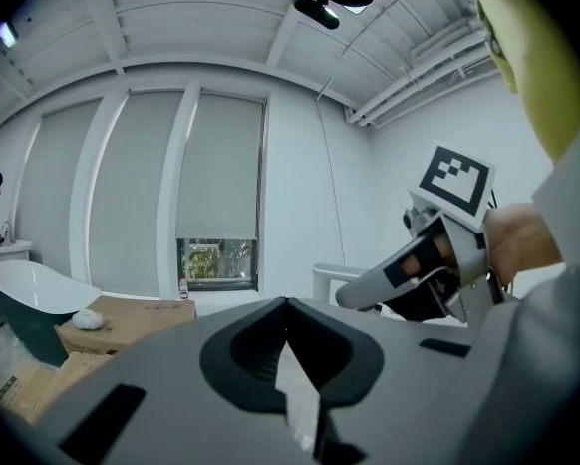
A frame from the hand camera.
Input: What's the distance from my viewpoint to the spot at pixel (341,165)?
Output: Its depth is about 1.58 m.
Input: Tell me how far into the scene the spot at pixel (317,142) sits, measured from the camera.
Output: I'd estimate 1.45 m.
Input: Please identify which of the spot at pixel (336,259) and the spot at pixel (228,230) is nearest the camera.
Output: The spot at pixel (228,230) is closest.
Input: Give me the range from the camera to the spot at pixel (248,132).
Output: 1.32 m.
Input: The spot at pixel (194,240) is how far from the camera?
Output: Roughly 1.26 m from the viewpoint.
Input: In the actual world, the spot at pixel (228,230) is how far from the spot at pixel (194,240)?
Output: About 0.36 m, straight-line.
Input: How far is the spot at pixel (248,132) away from the spot at pixel (317,142)?
Output: About 0.73 m apart.
